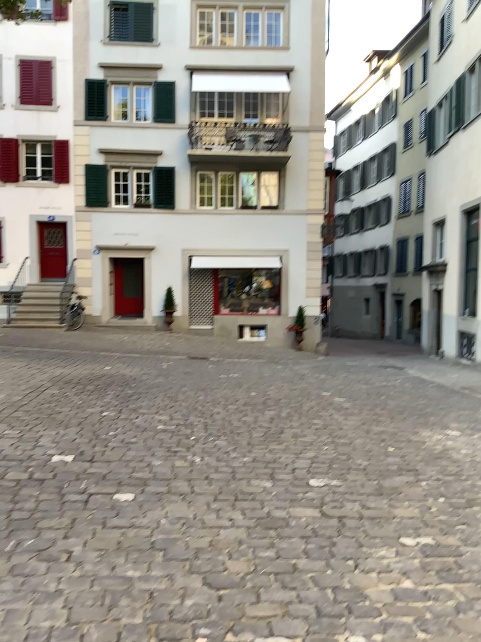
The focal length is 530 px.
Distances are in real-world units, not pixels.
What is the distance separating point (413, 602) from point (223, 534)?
3.40 ft

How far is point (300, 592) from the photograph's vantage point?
7.87 feet

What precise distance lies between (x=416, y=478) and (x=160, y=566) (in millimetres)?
2193

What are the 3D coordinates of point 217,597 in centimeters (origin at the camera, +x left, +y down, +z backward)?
(9, 123, -233)

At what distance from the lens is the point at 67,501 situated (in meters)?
3.23

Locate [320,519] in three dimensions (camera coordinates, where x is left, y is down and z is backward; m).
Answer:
(-0.49, 1.23, -3.20)

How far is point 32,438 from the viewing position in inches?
174

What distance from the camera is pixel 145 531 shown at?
2.88m

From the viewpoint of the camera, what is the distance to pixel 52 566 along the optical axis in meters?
2.45

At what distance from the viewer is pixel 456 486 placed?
380 centimetres

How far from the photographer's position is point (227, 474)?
3.94 m

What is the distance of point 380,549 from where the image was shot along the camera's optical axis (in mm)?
2840

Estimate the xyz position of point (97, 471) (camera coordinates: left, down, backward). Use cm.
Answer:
(101, 112, -380)

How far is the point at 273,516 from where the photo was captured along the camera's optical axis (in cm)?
320
